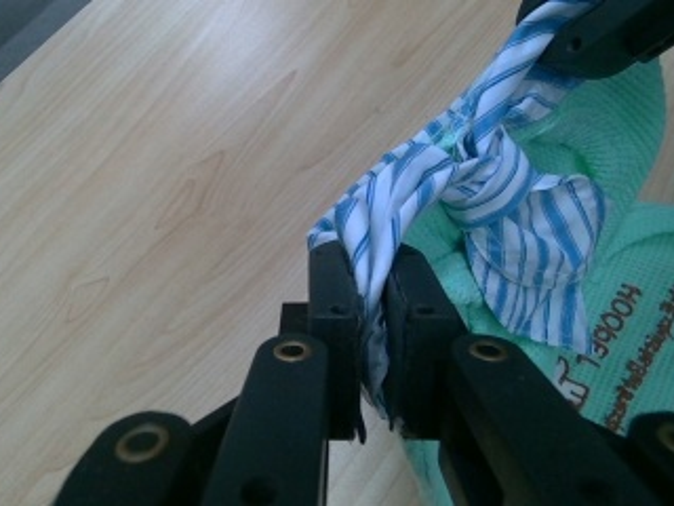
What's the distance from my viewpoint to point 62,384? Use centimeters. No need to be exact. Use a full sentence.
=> The camera sees point 62,384 at a depth of 23cm.
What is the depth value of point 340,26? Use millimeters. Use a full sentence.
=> From the lens, point 340,26 is about 303mm away.
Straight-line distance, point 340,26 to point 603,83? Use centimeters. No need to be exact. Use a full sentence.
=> The direct distance between point 340,26 and point 603,83 works out to 22cm.
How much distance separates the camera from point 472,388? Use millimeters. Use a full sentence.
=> From the lens, point 472,388 is about 62mm away.
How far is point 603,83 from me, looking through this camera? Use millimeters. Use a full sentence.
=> From where the picture was taken, point 603,83 is about 123mm away.
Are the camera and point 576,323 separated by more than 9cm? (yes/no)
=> Yes.
